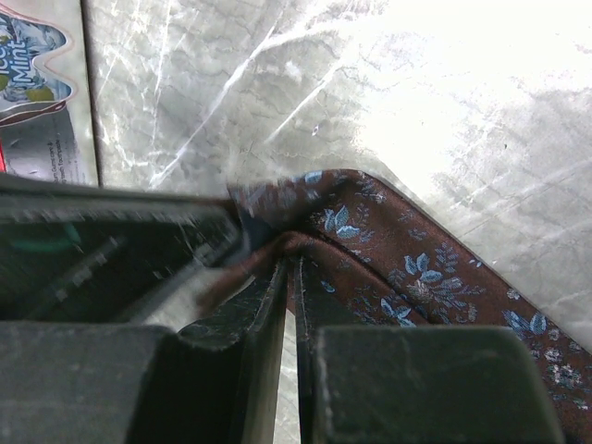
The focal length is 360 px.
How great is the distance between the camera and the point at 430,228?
0.120 m

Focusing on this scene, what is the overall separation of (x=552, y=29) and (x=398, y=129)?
4.6 cm

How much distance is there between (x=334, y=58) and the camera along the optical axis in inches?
4.93

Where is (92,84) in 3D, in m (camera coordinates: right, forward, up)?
(-0.122, 0.209, 0.078)

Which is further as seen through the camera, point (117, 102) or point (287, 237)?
point (117, 102)

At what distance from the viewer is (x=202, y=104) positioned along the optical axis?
165mm

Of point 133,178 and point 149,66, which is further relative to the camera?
point 133,178

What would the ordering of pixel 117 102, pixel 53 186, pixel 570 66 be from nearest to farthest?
pixel 570 66, pixel 53 186, pixel 117 102

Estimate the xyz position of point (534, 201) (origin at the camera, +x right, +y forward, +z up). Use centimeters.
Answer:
(6.6, 10.3, 0.5)

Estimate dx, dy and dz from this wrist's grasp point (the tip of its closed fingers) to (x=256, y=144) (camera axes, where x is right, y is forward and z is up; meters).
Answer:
(-0.014, 0.004, 0.050)

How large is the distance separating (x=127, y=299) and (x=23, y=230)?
3.5cm

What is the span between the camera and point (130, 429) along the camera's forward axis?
34 mm

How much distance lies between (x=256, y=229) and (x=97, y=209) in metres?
0.058

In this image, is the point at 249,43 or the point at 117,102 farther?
the point at 117,102

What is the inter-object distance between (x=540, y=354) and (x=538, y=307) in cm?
9.2

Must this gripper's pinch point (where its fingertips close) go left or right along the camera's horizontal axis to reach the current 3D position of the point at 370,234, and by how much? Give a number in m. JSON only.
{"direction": "right", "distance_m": 0.030}

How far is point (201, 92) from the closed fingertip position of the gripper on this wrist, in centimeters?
8.7

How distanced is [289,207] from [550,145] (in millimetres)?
87

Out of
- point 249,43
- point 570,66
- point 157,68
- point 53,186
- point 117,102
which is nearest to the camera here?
point 570,66

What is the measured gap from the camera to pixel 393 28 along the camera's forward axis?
11.2 cm

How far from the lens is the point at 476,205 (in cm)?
11.2

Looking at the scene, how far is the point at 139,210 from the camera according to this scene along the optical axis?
0.369ft

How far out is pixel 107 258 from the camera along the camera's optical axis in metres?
0.110

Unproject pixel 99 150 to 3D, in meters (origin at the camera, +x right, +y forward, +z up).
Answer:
(-0.125, 0.222, 0.043)

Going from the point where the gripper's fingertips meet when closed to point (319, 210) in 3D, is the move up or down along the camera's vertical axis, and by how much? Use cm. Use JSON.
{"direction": "up", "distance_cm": 2.2}

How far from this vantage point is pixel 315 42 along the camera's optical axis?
0.418 feet

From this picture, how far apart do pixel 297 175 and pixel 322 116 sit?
2.6 cm
